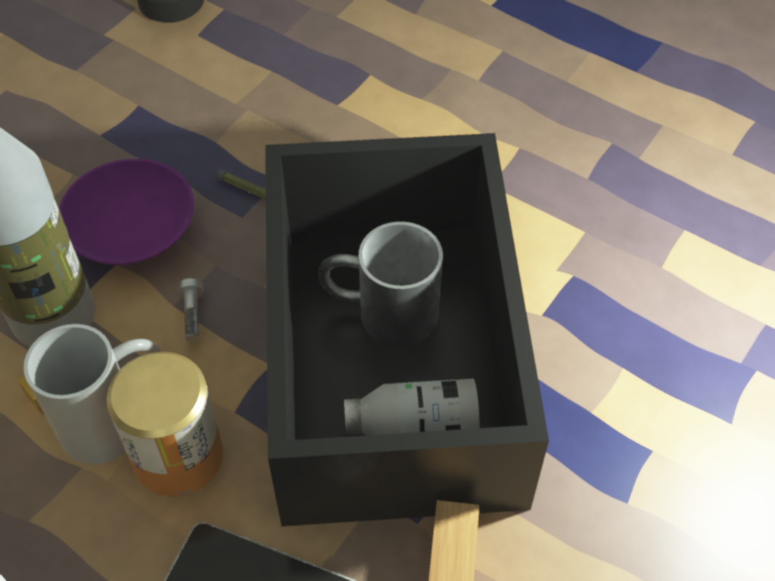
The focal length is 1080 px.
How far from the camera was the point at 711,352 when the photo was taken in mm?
957

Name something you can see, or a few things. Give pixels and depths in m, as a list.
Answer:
- bolt (191,297): 0.970 m
- mug (73,371): 0.888 m

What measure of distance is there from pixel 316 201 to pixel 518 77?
30.4 centimetres

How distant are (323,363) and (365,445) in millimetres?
186

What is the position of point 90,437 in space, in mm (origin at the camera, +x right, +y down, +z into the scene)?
(-235, 116, 857)

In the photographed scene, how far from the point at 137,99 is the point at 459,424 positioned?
51.8 cm

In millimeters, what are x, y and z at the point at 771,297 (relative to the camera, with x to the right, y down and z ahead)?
(351, 7, 991)

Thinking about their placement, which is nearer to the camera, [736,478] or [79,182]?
[736,478]

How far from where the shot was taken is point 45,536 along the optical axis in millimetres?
858

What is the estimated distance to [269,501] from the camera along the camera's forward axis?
87.5cm

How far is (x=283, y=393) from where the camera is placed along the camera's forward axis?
0.795 m

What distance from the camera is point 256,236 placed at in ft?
3.384

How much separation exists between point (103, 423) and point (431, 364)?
281 millimetres

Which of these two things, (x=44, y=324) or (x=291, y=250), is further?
(x=291, y=250)

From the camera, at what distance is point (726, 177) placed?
1.075 meters

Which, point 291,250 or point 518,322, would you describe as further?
point 291,250

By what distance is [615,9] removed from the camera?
121.8cm

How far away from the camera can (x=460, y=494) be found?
837 mm
